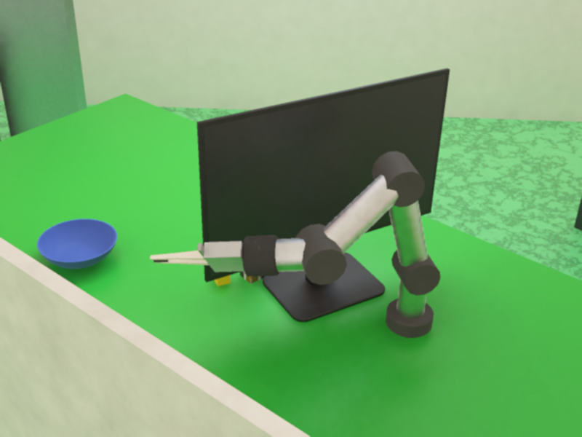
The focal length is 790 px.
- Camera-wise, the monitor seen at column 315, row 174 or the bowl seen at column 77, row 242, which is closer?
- the monitor
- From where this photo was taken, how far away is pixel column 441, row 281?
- 1.7 meters
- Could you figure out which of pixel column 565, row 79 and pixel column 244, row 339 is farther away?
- pixel column 565, row 79
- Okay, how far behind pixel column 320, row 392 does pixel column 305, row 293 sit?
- 0.2 meters
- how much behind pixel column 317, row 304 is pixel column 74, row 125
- 0.7 meters
